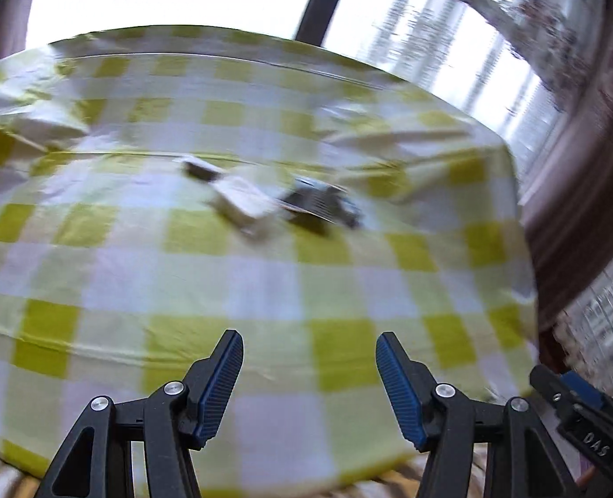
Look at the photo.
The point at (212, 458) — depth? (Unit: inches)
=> 4.3 inches.
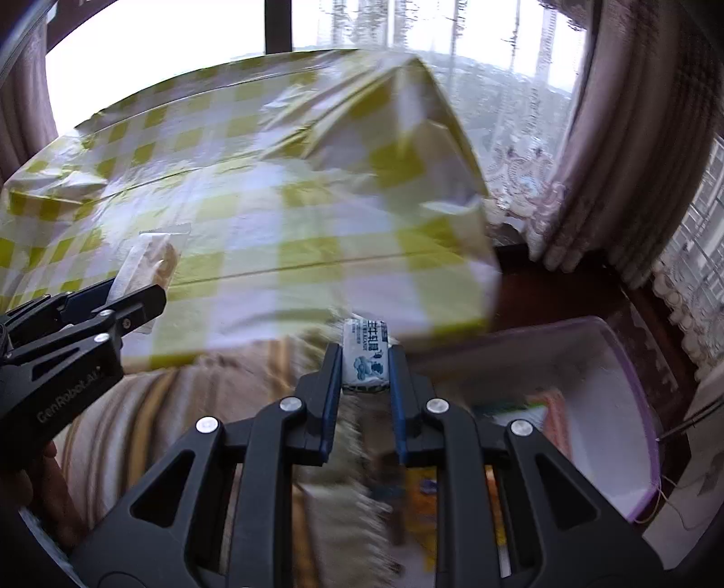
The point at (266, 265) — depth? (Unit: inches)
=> 9.4 inches.
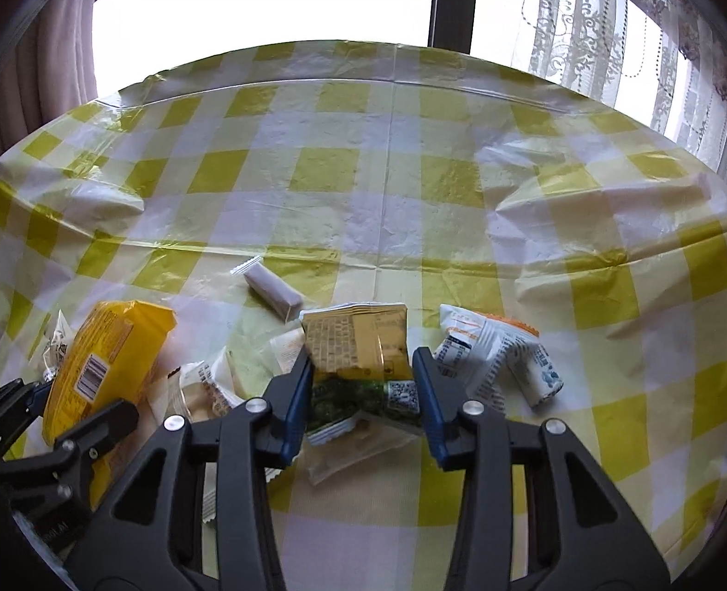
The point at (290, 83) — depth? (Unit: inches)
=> 10.4 inches.
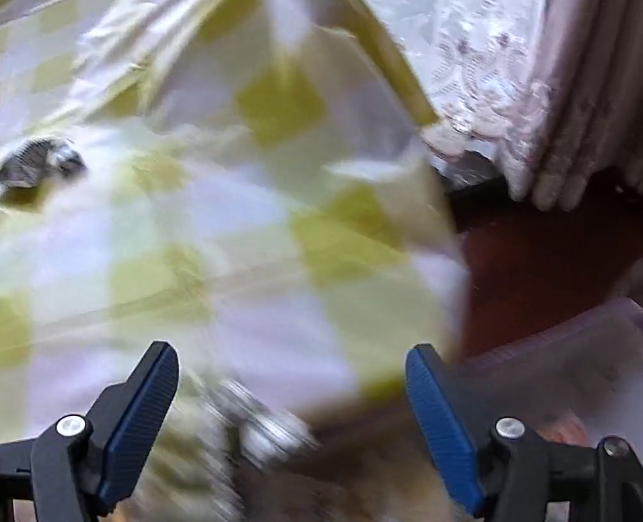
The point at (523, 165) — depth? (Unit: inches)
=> 37.9 inches.
